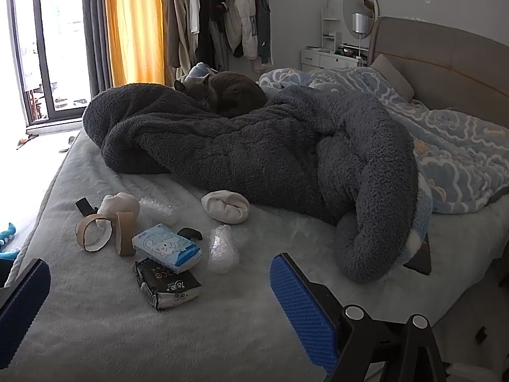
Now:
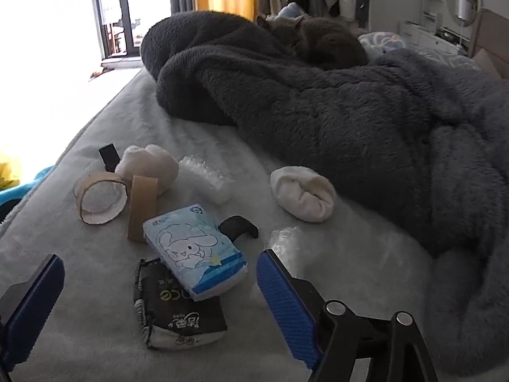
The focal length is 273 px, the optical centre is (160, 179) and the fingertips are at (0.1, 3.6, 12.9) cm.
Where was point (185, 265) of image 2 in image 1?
[166, 254]
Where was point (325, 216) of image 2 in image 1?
[243, 217]
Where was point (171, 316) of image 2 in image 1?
[167, 285]
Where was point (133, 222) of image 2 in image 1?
[124, 241]
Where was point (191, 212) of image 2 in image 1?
[159, 227]
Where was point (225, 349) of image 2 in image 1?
[203, 301]
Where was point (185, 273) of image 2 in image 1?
[167, 257]
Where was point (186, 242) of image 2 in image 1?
[162, 242]
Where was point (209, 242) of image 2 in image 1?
[175, 240]
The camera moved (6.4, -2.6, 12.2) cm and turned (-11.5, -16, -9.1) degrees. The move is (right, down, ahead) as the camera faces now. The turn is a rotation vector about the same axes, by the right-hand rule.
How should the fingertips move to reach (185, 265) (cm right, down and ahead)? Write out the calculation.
Match in image 1: (166, 254)
Lens distortion: small
With the camera's turn undone = (166, 254) rotated by (11.5, 16, 9.1) degrees = (235, 205)
Parallax in y = 205 - 265 = -60 px
Pixels from centre = 205 - 179 = 26 px
Depth = (focal length · move down - pixels from centre · move ahead) / parallax = (273 · (-2.6) - 26 · 12.2) / (-60) = (-709.8 - 317.2) / (-60) = -1027 / (-60) = 17.1 cm
Right of the camera ≈ 1.6 cm
Down from the camera ≈ 5.7 cm
Offset = (right, down, depth) - fingertips = (1.6, 5.7, 17.1) - (0.1, 3.6, 12.9) = (1.5, 2.1, 4.2) cm
Between the fingers? no
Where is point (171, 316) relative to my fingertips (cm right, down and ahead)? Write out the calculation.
Match in image 1: (167, 285)
Lens distortion: large, but it has little effect on this depth
With the camera's turn undone = (167, 285) rotated by (11.5, 16, 9.1) degrees = (230, 234)
Parallax in y = 234 - 316 = -82 px
Pixels from centre = 234 - 179 = 55 px
Depth = (focal length · move down - pixels from centre · move ahead) / parallax = (273 · (-2.6) - 55 · 12.2) / (-82) = (-709.8 - 671) / (-82) = -1380.8 / (-82) = 16.8 cm
Right of the camera ≈ 0.8 cm
Down from the camera ≈ 9.3 cm
Offset = (right, down, depth) - fingertips = (0.8, 9.3, 16.8) - (0.1, 3.6, 12.9) = (0.7, 5.7, 3.9) cm
Between the fingers? no
